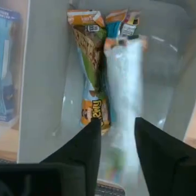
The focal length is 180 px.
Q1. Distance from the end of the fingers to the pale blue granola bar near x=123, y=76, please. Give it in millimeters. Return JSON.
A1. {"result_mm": 72}

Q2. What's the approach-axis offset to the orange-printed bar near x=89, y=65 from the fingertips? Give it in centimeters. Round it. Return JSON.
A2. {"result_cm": 8}

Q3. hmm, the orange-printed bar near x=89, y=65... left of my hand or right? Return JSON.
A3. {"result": "left"}

